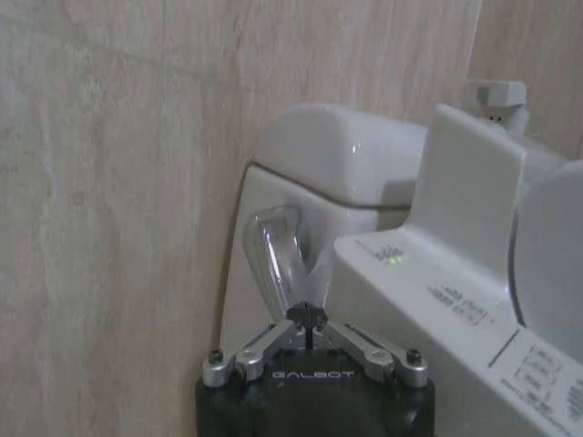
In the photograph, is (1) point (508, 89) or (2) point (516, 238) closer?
(2) point (516, 238)

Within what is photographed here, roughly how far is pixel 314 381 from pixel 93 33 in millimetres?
286

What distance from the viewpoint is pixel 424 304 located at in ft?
0.477

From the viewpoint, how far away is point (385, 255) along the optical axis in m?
0.180

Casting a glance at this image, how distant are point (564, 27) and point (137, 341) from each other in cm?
94.5

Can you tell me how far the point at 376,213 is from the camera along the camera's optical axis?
0.850 ft

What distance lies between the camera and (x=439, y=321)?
0.136 m

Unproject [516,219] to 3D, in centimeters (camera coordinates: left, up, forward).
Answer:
(-13.6, 0.2, 18.2)

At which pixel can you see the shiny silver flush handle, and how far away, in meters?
[278,260], 0.222 meters

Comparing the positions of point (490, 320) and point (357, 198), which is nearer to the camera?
point (490, 320)

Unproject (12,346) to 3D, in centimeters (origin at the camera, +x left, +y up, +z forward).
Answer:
(24.2, -7.8, 25.1)

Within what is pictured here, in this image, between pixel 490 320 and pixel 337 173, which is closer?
pixel 490 320

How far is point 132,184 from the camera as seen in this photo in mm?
295

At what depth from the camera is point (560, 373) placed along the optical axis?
0.129 meters

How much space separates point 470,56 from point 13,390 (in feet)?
3.208

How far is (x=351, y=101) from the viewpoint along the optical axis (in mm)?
500

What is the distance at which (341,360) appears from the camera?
5.54 inches

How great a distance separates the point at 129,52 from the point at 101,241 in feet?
0.453
